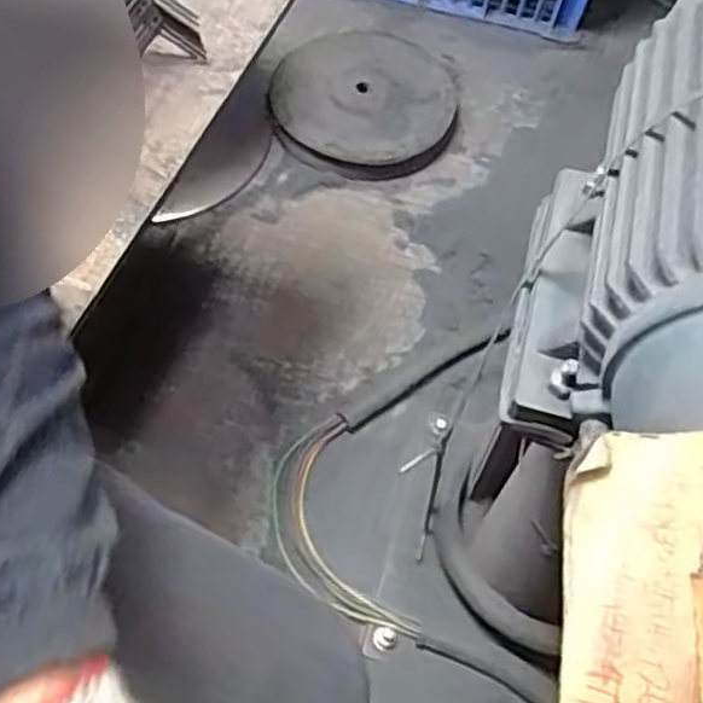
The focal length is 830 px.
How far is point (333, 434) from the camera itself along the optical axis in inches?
40.80

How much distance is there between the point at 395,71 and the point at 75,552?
3.751 feet

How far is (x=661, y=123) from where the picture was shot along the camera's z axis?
16.25 inches

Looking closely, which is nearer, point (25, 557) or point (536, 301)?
point (25, 557)

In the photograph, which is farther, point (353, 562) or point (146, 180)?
point (353, 562)

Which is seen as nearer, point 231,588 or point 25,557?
point 25,557

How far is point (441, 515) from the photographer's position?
2.990ft

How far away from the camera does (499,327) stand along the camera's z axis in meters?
1.130

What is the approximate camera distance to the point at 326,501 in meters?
1.006

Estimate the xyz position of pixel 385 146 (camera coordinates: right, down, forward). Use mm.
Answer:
(48, -304, 1213)

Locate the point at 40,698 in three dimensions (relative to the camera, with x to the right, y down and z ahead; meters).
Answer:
(-0.112, 0.123, 0.301)

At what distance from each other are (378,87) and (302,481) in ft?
2.119

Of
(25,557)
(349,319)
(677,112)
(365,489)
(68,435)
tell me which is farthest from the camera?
(349,319)

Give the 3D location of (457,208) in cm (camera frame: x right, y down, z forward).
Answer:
(15.5, -21.7, 124.6)

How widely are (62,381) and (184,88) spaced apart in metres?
0.320

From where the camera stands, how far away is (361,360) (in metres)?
1.094

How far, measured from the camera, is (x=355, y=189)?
1227mm

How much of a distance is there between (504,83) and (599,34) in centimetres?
23.3

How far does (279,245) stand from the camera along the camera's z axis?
1178mm

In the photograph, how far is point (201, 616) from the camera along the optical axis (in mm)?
518

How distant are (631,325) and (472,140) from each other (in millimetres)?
979

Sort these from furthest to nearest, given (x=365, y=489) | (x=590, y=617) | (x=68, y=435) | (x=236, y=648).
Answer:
(x=365, y=489) > (x=236, y=648) > (x=68, y=435) > (x=590, y=617)

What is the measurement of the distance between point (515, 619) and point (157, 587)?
0.475 meters
